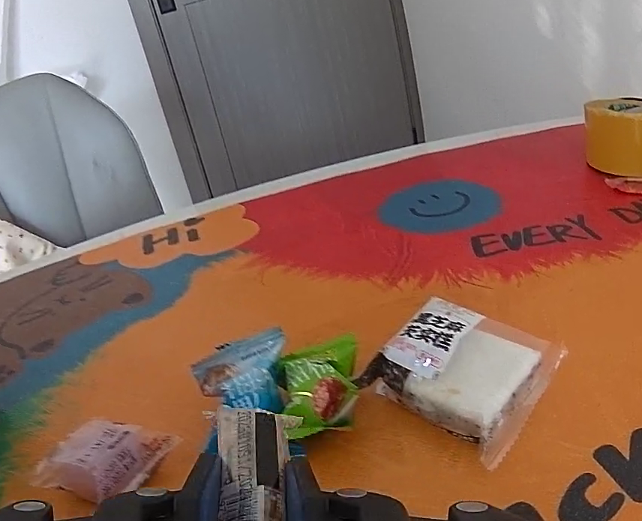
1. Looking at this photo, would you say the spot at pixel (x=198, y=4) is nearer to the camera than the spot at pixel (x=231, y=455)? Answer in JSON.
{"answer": false}
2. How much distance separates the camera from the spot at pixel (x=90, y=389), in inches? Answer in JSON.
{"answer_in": 11.7}
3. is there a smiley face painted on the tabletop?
yes, there's a blue smiley face painted on the red part.
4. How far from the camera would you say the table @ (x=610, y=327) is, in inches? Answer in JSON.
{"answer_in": 10.5}
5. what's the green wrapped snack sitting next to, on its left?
a blue wrapped snack
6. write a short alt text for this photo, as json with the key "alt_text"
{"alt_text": "a gripper over a brightly painted table with several wrapped snacks on it"}
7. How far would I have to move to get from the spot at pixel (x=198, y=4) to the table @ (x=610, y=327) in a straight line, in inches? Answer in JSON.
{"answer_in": 67.6}
